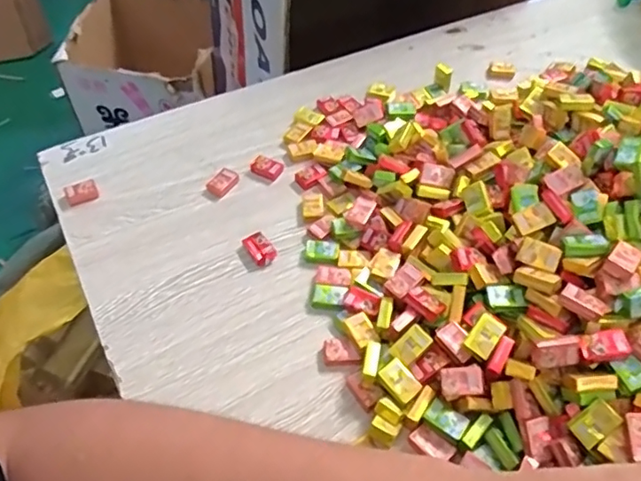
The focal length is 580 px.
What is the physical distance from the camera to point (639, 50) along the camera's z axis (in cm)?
66.0

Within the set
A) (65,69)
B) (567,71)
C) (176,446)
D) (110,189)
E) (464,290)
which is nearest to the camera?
(176,446)

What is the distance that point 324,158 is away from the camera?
0.522 meters

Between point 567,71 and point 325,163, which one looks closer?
point 325,163

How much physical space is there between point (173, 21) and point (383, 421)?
1.348m

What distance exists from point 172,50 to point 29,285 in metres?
0.938

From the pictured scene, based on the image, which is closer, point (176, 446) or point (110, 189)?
point (176, 446)

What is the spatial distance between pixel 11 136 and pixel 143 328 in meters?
1.320

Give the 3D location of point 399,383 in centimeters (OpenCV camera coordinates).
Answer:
(5.0, 9.0, 36.7)

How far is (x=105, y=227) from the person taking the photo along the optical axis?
1.599 feet

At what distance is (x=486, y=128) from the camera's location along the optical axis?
0.514 m

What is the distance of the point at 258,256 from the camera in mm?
461

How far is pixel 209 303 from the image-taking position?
0.439 meters

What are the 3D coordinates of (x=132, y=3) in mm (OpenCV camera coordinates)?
(-448, -563, 1392)

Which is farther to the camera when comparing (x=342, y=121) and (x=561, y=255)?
(x=342, y=121)

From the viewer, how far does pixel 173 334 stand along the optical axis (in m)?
0.422

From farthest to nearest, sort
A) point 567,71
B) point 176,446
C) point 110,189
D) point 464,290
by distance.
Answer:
1. point 567,71
2. point 110,189
3. point 464,290
4. point 176,446

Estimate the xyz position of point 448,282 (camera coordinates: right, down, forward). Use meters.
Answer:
(0.089, 0.029, 0.404)

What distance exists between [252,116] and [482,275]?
296 millimetres

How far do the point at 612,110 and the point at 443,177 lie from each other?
142 millimetres

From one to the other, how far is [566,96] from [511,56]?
18.5 centimetres

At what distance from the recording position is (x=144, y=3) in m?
1.400

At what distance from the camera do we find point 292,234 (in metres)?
0.483
